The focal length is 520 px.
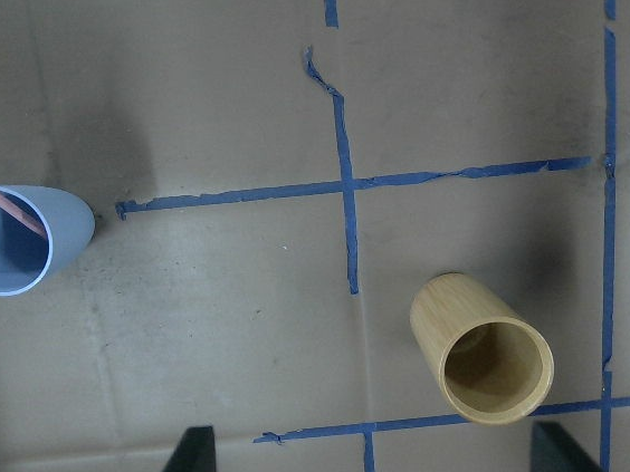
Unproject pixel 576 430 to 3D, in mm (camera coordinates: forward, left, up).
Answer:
(502, -262, -195)

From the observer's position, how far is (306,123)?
1.488ft

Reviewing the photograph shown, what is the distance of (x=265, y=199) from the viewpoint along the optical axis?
0.466m

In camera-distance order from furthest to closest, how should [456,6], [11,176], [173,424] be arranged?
[173,424]
[11,176]
[456,6]

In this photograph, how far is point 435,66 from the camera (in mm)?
443

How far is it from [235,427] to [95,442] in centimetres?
13.9

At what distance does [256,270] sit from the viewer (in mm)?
478

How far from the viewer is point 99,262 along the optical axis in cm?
48.0

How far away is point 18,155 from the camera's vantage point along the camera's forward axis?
46.4 cm

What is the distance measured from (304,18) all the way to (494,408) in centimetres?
34.8

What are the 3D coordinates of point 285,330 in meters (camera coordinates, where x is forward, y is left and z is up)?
(0.488, 0.028, -0.090)

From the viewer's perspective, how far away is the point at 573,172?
456mm

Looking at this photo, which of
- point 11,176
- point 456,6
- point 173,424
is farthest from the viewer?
point 173,424

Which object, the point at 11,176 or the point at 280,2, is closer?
the point at 280,2

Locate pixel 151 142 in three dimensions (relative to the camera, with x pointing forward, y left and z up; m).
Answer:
(0.459, 0.143, 0.082)

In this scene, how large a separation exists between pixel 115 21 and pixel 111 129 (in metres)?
0.090

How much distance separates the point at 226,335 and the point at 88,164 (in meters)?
0.196

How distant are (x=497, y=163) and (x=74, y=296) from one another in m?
0.406

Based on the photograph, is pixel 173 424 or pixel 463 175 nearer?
pixel 463 175

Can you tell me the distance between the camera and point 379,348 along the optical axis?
49.0 cm

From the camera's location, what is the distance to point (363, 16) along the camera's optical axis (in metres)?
0.437

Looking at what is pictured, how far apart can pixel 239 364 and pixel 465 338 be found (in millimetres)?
216
